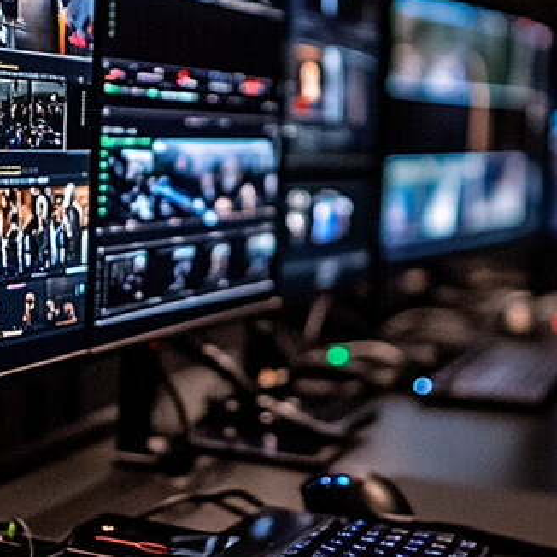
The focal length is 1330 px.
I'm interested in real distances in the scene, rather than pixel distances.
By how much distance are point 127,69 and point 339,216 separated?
81cm

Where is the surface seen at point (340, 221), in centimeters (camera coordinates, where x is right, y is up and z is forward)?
(10, 9, 212)

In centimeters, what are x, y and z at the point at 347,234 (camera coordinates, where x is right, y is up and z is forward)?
(11, 7, 216)

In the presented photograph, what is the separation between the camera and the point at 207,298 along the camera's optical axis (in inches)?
62.7

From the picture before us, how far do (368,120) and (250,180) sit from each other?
0.59 metres

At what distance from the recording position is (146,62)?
1.39 meters

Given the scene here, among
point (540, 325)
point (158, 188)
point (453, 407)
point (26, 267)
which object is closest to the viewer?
point (26, 267)

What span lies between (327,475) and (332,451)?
268mm

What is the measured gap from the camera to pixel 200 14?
1510 millimetres

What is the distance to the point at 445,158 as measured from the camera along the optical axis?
2593 mm

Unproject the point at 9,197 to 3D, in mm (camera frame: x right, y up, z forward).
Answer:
(-235, 71, 1152)

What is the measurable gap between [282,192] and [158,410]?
344 mm

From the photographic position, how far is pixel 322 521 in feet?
3.74

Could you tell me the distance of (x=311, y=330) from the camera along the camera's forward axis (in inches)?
91.6

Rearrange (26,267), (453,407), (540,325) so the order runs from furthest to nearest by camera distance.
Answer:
(540,325)
(453,407)
(26,267)

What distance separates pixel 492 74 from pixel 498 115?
0.10 meters

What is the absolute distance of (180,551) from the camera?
44.7 inches

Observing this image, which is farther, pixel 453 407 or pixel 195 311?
pixel 453 407

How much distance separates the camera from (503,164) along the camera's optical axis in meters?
2.94

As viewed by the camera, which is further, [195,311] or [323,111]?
[323,111]

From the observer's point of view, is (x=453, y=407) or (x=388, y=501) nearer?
(x=388, y=501)

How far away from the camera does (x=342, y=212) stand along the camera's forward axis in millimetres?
2127

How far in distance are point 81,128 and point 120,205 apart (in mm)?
119
